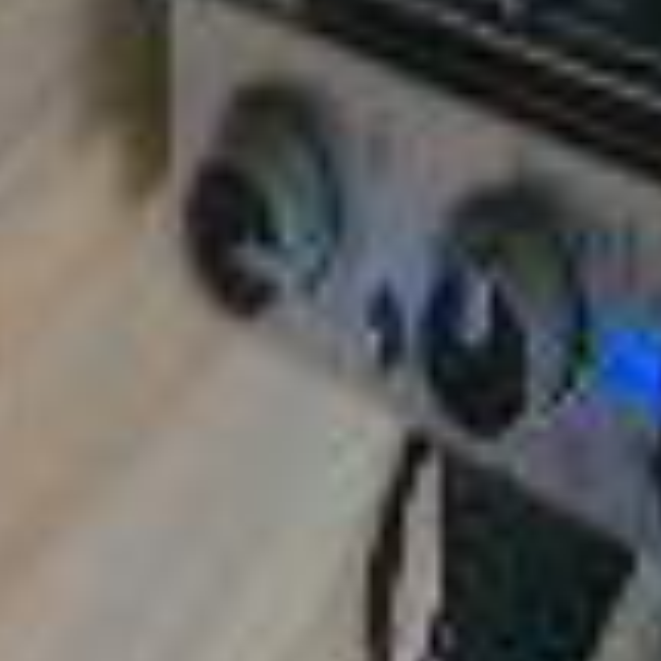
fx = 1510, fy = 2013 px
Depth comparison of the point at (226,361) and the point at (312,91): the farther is the point at (226,361).
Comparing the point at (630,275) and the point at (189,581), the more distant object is the point at (189,581).
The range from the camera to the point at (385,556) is 66.7 cm.
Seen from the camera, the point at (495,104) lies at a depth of 36.0 cm.
